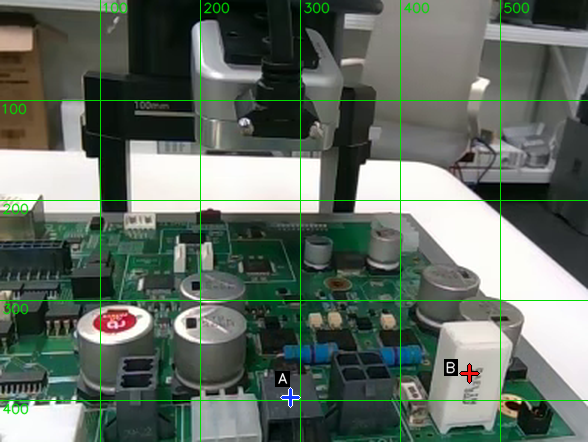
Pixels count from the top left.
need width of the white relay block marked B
The real-world width of the white relay block marked B is close to 1.6 cm.
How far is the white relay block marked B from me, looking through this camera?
From where the picture was taken, the white relay block marked B is about 13.4 cm away.
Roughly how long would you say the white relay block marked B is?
Lengthwise, the white relay block marked B comes in at around 2.5 cm.
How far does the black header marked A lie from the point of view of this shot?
Judging by eye, the black header marked A is 13.3 cm from the camera.
